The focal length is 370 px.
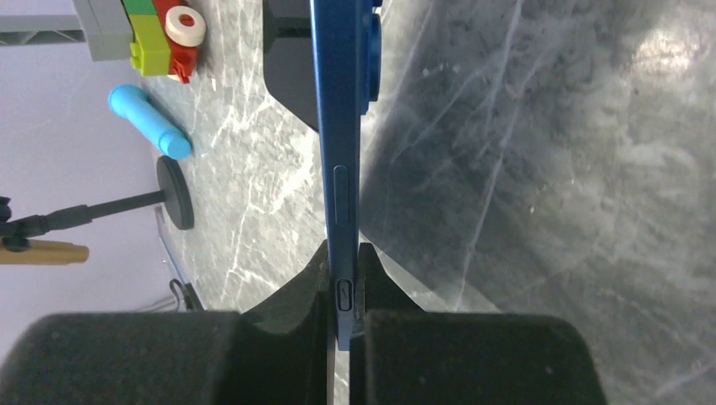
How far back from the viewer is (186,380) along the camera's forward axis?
30mm

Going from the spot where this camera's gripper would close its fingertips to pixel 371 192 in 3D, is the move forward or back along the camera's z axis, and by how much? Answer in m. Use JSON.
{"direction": "forward", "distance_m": 0.021}

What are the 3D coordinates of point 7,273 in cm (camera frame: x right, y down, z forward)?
(-63.6, 13.0, 64.6)

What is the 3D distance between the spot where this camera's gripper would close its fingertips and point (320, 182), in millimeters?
66

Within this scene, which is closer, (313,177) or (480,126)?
(480,126)

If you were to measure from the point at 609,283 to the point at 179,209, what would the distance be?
49.1cm

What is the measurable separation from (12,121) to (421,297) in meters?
0.66

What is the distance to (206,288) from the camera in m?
0.55

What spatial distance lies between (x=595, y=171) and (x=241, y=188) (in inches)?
10.82

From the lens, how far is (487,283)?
13.1 cm

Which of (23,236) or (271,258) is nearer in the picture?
(271,258)

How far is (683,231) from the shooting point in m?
0.08

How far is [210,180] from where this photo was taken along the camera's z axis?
380mm

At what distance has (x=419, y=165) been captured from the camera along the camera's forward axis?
142mm

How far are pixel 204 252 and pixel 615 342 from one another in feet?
1.62

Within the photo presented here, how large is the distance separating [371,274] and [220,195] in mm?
301

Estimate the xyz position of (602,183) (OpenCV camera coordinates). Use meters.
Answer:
(0.061, -0.004, 0.093)

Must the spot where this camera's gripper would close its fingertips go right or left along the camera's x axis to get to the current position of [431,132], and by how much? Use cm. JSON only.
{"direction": "right", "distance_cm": 3.0}

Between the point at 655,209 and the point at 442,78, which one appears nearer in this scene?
the point at 655,209

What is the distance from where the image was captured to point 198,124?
360 mm

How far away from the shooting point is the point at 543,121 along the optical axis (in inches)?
3.95

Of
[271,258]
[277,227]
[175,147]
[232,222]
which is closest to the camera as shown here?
[277,227]

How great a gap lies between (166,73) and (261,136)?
0.374ft

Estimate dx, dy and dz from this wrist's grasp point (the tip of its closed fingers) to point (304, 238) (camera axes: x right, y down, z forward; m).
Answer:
(-0.034, 0.006, 0.090)

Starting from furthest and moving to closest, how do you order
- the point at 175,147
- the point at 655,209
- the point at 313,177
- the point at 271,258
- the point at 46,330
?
the point at 175,147
the point at 271,258
the point at 313,177
the point at 655,209
the point at 46,330

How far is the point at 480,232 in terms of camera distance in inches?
5.03

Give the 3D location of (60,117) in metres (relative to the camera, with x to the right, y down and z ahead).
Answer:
(-0.463, -0.126, 0.551)
